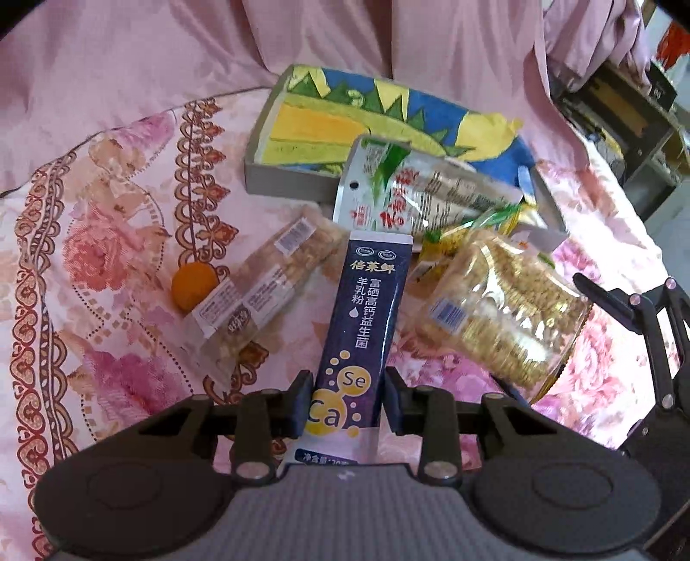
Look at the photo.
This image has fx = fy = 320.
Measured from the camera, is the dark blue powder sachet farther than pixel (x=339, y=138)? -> No.
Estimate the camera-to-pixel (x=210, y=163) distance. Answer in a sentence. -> Seen from the camera, pixel (x=210, y=163) lies at a depth of 27 centimetres.
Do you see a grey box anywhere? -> Yes.
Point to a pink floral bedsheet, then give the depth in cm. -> (x=107, y=215), 21 centimetres
